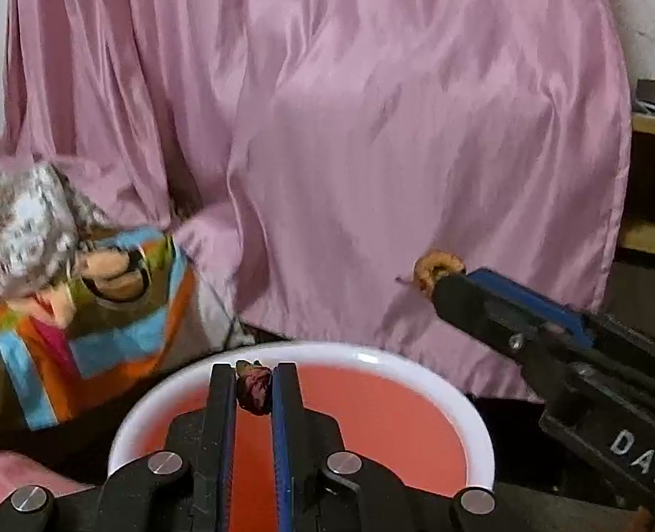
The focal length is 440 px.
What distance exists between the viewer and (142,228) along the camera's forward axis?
3.160 ft

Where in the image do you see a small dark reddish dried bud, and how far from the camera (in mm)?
(253, 387), 116 mm

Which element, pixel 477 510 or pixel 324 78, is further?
pixel 324 78

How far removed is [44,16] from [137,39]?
47.6 cm

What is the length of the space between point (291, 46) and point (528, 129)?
1.252 ft

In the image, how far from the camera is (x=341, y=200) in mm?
574

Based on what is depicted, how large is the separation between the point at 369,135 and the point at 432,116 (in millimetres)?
85

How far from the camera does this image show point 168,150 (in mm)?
1139

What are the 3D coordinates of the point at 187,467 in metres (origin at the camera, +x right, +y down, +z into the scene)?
(-0.025, 0.038, 0.074)

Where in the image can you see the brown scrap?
(432,269)

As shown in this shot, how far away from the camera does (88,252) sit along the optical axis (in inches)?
32.23

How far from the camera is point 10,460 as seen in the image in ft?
0.90

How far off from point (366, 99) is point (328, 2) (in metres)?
0.22

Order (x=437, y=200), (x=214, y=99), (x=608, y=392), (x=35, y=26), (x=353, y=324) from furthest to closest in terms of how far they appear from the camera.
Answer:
(x=35, y=26) > (x=214, y=99) > (x=353, y=324) > (x=437, y=200) > (x=608, y=392)

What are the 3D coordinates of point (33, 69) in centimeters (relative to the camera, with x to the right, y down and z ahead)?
(-104.5, -73.7, 122.9)

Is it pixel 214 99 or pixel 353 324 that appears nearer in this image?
pixel 353 324

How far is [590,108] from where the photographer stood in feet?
1.30

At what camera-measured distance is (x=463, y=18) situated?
479mm

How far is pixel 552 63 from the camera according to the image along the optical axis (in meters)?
0.42
